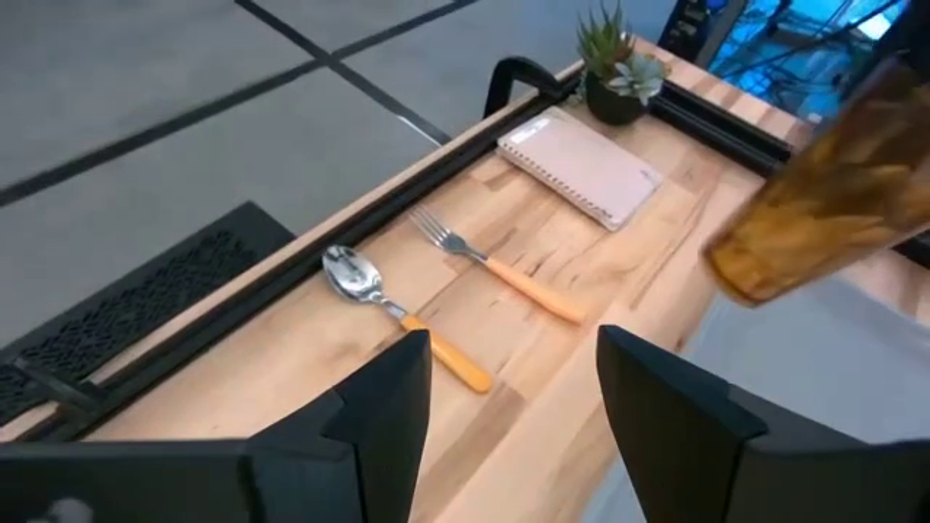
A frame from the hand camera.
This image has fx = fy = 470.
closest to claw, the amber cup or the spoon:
the amber cup
